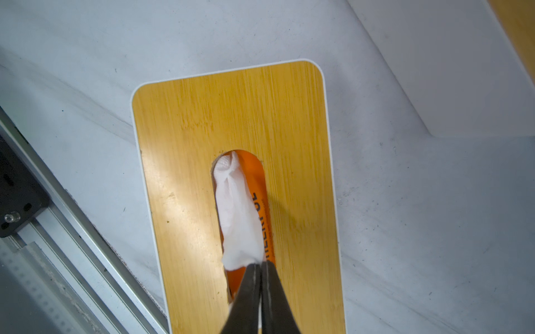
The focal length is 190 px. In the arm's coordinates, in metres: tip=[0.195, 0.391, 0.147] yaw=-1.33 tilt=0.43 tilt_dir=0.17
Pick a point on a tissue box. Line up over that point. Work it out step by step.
Tissue box: pixel (179, 173)
Spot straight below the gripper: (260, 244)
Error right in the image ~ -0.055 m
Error up in the image ~ 0.045 m
Image right, in the arm's axes = (cos(yaw), sin(yaw)) = (cos(-1.33), sin(-1.33)) = (0.238, -0.971)
Image up, in the arm's axes = (-sin(yaw), cos(yaw)) = (0.971, 0.238)
Move = error right * image right + error up * image up = -0.055 * (0.238, -0.971) + 0.045 * (0.971, 0.238) = (0.031, 0.064) m
Goal = tip + move = (0.195, 0.391) + (0.031, 0.064) = (0.226, 0.455) m
Length of the move = sqrt(0.031**2 + 0.064**2) = 0.071 m
Lined up before moving (within 0.02 m)? 0.071 >= 0.02, so no
